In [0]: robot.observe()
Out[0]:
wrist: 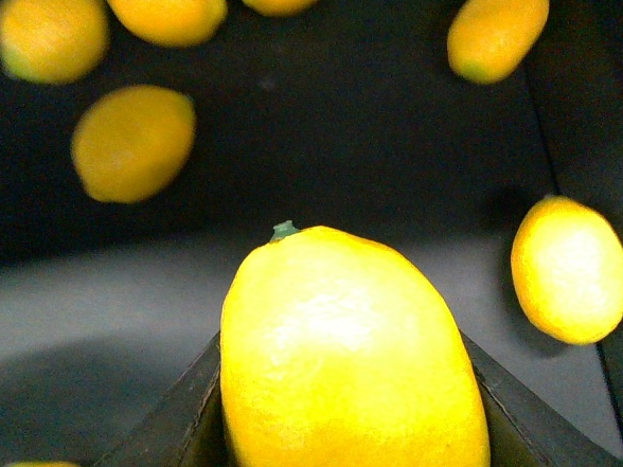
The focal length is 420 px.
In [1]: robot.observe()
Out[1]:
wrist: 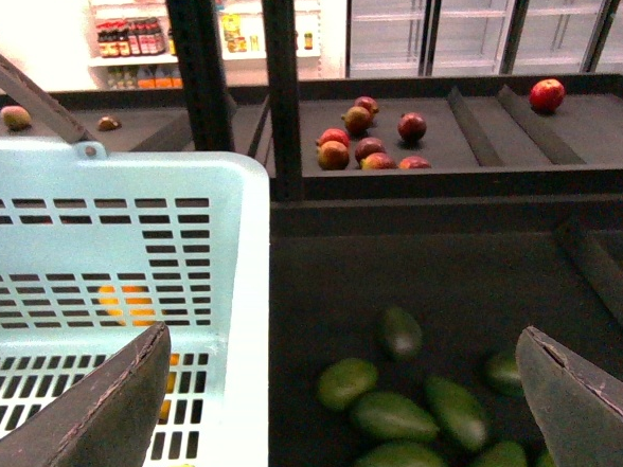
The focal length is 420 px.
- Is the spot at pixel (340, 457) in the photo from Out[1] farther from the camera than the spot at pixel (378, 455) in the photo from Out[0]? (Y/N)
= Y
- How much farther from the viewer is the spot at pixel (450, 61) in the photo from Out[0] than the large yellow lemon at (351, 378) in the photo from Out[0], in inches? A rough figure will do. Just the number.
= 10
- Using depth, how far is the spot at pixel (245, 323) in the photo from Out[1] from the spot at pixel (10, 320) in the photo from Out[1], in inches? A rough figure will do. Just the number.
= 12
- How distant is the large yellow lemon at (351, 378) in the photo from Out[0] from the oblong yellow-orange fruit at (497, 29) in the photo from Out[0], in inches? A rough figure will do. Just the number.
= 12
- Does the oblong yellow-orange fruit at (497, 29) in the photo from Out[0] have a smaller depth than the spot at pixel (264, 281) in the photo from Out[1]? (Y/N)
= N
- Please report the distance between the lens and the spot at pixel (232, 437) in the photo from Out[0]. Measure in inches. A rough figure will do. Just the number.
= 3
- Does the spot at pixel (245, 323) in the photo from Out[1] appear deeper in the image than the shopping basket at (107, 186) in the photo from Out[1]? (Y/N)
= N
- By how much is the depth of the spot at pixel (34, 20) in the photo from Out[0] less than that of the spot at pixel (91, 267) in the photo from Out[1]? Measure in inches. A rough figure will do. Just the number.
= 2
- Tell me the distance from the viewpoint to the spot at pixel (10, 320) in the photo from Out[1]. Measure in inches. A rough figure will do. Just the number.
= 15
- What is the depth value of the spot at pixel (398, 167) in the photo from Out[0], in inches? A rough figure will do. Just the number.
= 12
